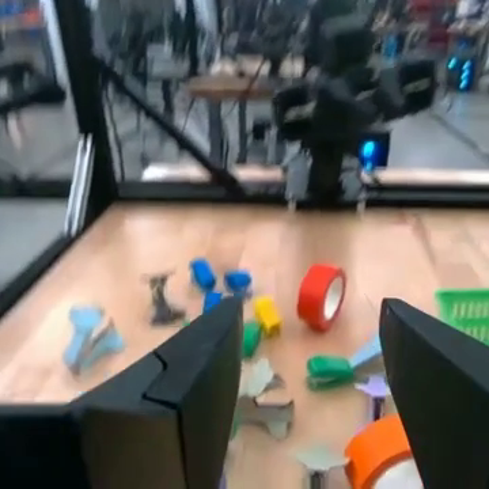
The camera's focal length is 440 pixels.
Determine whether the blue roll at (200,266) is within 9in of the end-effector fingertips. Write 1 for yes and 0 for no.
0

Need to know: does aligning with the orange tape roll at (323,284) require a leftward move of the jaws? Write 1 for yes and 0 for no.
0

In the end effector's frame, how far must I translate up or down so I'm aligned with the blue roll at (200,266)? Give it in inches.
Down: 5.7in.

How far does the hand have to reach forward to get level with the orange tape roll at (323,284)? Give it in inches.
10.9in.

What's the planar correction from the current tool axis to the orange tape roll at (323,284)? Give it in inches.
Right: 1.3in, down: 4.9in.

